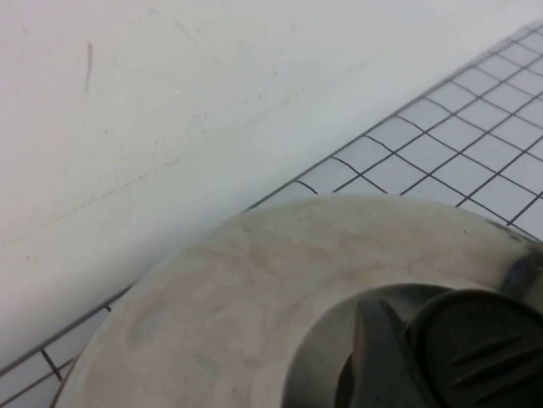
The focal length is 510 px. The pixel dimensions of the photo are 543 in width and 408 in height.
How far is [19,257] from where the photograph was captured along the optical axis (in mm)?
353

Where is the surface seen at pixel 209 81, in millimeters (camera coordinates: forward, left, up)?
(389, 44, 98)

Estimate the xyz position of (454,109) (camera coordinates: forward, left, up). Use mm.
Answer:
(655, -236, 129)

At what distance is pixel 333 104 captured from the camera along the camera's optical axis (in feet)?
1.706

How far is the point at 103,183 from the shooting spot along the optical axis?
36.9 cm

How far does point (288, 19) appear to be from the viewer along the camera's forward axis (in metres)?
0.414

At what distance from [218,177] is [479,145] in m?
0.324

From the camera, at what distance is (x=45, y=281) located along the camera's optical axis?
15.03 inches

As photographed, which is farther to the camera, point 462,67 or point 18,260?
point 462,67

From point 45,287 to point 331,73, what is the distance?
0.313 meters

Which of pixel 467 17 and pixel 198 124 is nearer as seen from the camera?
pixel 198 124

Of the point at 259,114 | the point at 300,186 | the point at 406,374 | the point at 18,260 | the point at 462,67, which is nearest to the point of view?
the point at 406,374

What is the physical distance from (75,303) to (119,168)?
0.126 metres

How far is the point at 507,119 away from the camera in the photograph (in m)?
0.633

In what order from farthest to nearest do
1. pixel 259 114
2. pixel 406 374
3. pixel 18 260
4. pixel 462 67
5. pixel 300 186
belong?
pixel 462 67 → pixel 300 186 → pixel 259 114 → pixel 18 260 → pixel 406 374

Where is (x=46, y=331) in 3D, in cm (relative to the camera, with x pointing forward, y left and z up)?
(41.2, 17.7, -9.6)

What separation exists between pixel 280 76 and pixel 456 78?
0.364 meters

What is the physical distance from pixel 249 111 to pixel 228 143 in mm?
32

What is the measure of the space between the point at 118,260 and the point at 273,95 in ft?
0.635

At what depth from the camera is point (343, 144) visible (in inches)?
22.82

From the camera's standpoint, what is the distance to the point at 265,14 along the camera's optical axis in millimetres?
396

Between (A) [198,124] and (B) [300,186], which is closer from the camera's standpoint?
(A) [198,124]

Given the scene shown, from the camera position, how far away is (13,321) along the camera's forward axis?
38.2 centimetres
